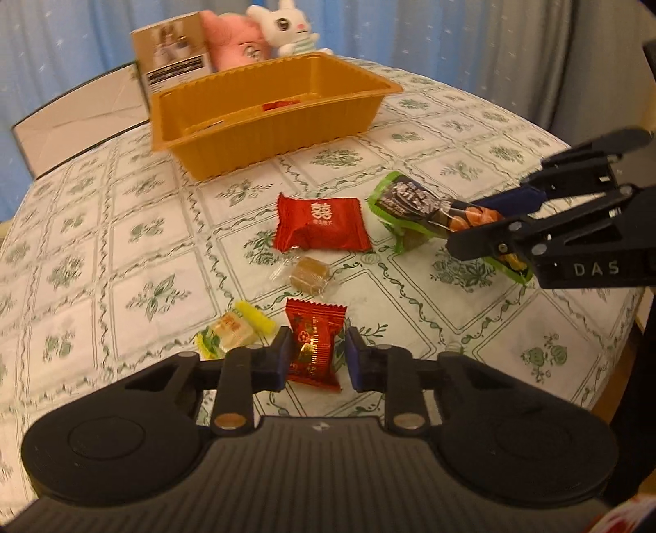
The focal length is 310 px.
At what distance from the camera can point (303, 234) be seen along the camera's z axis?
0.688 feet

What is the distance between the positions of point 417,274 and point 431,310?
0.097 ft

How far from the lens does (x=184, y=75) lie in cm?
46.2

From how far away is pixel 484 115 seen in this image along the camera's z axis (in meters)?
0.402

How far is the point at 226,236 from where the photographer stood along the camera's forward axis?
9.49 inches

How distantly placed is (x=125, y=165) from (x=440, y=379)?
436 mm

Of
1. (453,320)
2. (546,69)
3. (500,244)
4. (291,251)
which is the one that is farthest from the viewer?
(546,69)

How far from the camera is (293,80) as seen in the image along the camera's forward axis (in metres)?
0.421

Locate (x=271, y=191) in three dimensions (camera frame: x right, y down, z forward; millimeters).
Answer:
(-45, -63, 278)

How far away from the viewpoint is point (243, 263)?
0.220 meters

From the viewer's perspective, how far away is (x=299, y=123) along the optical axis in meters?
0.293

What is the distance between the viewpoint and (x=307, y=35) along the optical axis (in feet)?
1.671

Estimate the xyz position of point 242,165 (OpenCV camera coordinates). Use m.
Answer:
(-0.083, -0.100, 0.310)

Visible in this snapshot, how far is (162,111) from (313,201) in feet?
0.839

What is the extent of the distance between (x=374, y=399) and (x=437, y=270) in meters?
0.102

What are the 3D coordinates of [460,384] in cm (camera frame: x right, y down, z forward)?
(3.8, 3.4, 7.2)

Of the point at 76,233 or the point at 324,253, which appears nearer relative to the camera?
the point at 324,253

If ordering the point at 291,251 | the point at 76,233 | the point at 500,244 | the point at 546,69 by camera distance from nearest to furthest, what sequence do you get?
the point at 500,244 → the point at 291,251 → the point at 76,233 → the point at 546,69

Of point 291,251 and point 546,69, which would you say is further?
point 546,69

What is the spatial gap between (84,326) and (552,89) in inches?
60.66

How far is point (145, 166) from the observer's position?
0.336 m

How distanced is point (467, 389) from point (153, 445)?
0.075 metres

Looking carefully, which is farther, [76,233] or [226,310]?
[76,233]
